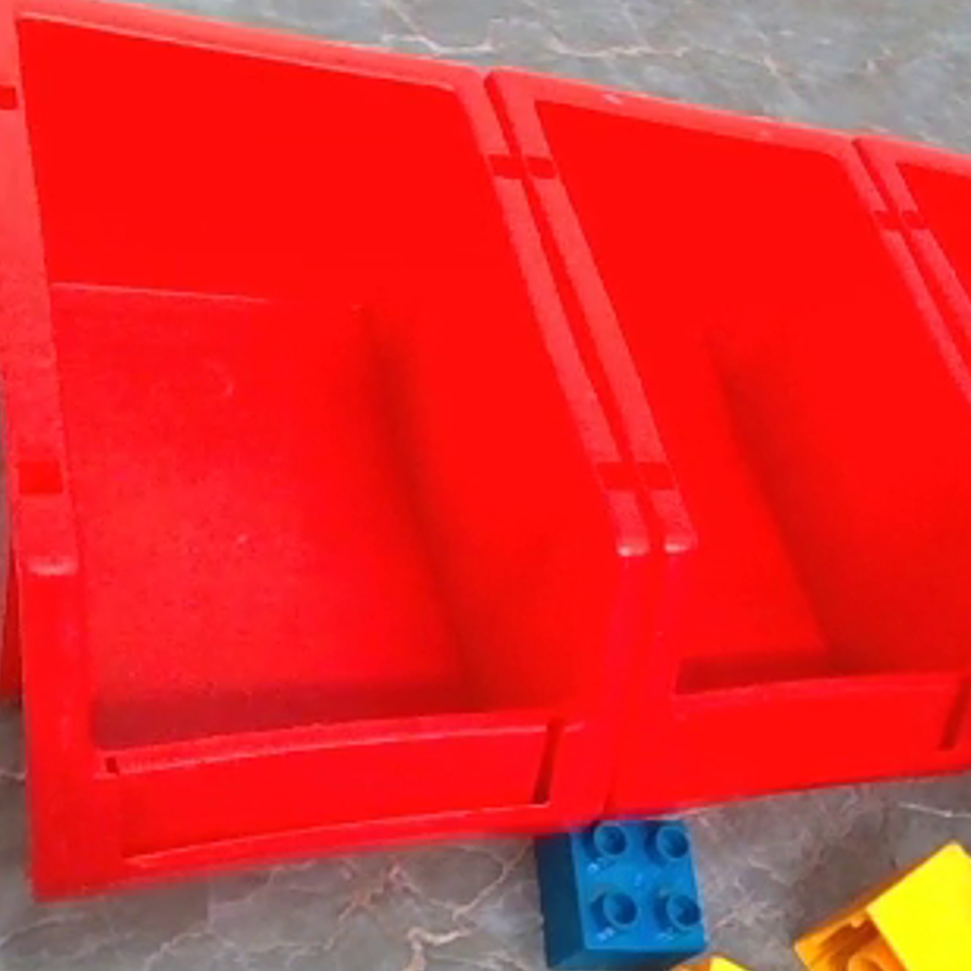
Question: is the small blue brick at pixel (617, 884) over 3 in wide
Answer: nope

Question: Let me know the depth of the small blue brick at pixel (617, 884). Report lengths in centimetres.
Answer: Depth: 27.9 cm.

